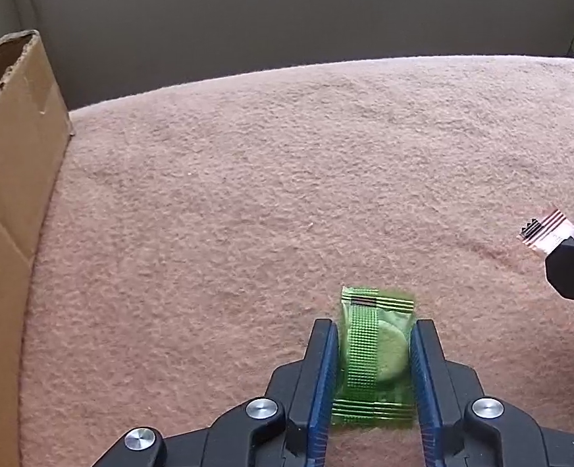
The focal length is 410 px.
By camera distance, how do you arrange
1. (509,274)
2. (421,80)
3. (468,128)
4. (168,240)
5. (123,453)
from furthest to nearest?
(421,80) > (468,128) > (168,240) > (509,274) > (123,453)

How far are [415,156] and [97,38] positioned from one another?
61.8 centimetres

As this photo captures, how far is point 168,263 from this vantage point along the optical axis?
150 mm

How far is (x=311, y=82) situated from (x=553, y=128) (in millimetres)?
143

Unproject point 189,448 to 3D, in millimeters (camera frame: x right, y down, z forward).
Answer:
(-23, 45, 76)

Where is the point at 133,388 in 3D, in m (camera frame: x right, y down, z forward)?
(-0.053, 0.050, 0.122)

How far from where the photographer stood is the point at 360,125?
0.631 ft

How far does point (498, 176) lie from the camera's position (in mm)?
167

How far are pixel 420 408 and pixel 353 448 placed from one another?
0.099 feet

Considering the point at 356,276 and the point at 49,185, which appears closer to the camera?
the point at 356,276

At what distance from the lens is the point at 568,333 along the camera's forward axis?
11.8 centimetres

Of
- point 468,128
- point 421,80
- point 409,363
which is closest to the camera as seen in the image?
point 409,363

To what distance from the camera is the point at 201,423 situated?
114mm

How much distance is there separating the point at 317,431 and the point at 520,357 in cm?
8.2

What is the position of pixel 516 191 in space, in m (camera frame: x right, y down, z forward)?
(0.103, -0.019, 0.162)

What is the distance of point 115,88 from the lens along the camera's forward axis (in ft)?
2.129

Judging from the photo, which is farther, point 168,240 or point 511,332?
point 168,240

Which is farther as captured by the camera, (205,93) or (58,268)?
(205,93)

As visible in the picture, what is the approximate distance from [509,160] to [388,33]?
579 mm

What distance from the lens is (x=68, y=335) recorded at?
13.4cm

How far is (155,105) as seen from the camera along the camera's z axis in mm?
214

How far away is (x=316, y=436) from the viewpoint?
7.6 cm

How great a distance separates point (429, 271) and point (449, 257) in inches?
0.42
